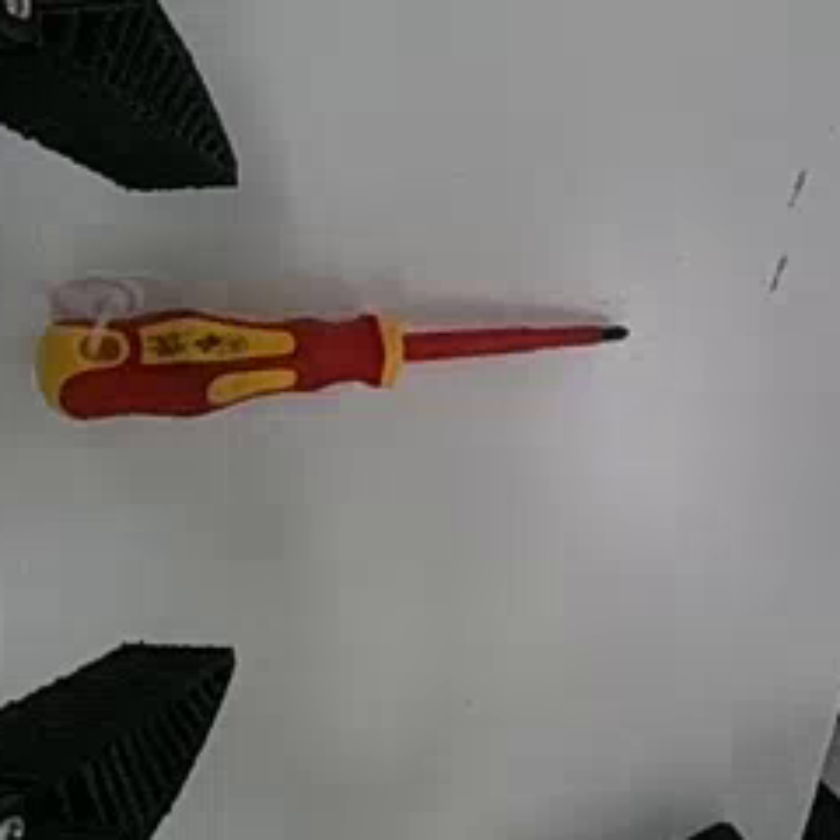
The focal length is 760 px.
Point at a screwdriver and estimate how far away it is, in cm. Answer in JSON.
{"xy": [341, 351], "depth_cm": 23.5}
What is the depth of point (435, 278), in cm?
26.4
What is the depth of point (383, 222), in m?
0.246
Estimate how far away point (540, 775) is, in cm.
42.6
